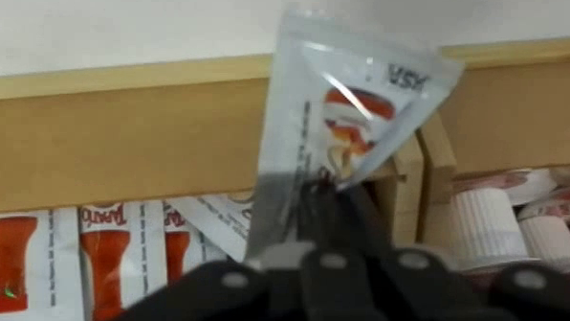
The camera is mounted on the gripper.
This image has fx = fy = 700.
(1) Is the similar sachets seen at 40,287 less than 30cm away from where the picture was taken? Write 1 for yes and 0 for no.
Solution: 1
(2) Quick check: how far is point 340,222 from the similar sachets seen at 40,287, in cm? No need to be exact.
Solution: ~9cm
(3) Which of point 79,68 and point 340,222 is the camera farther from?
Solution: Point 79,68
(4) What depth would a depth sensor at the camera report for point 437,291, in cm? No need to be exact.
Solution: ~12cm
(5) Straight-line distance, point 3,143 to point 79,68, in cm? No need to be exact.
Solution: ~3cm
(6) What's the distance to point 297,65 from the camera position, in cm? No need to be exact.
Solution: ~15cm
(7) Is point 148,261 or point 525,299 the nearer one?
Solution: Point 525,299
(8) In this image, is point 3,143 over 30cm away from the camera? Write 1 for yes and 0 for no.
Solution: 0
